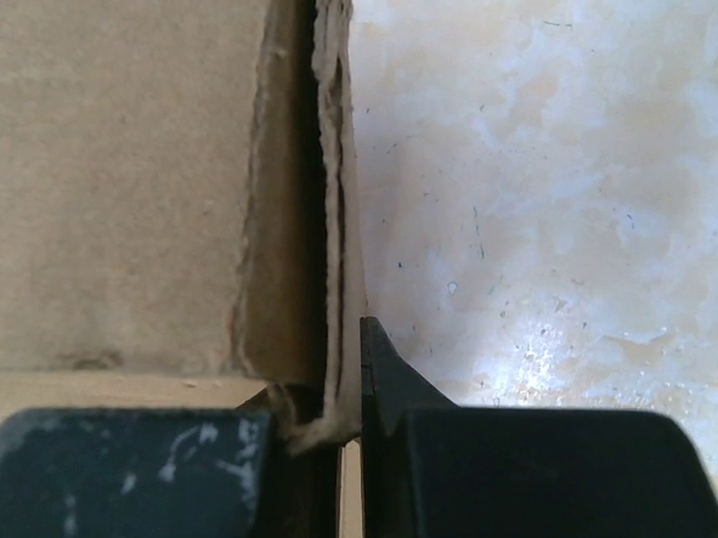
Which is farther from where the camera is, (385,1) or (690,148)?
(385,1)

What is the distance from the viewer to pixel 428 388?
0.089 metres

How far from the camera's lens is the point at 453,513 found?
0.030 metres

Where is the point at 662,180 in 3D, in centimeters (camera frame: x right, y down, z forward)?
(13.3, -3.9, 20.5)

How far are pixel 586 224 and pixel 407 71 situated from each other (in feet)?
0.355

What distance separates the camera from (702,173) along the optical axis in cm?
20.2

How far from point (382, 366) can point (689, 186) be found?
7.12 inches

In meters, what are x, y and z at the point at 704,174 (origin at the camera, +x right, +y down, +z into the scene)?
(0.149, -0.041, 0.202)

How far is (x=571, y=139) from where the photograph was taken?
21.1cm

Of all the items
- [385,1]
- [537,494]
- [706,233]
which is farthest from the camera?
[385,1]

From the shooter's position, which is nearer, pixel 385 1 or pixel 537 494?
pixel 537 494

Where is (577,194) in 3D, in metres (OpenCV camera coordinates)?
(0.098, -0.033, 0.211)

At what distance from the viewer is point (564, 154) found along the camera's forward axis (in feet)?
0.695

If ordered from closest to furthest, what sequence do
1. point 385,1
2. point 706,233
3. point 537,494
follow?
point 537,494 < point 706,233 < point 385,1

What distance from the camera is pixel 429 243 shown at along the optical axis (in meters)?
0.223

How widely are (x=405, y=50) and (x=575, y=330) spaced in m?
0.152

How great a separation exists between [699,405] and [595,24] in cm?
17.3

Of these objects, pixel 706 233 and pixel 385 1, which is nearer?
pixel 706 233

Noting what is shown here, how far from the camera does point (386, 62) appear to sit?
0.225 metres

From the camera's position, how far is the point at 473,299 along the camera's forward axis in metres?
0.219

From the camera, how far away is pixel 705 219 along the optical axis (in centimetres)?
20.2

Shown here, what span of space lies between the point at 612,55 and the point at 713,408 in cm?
16.0

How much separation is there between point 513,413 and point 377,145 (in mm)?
205
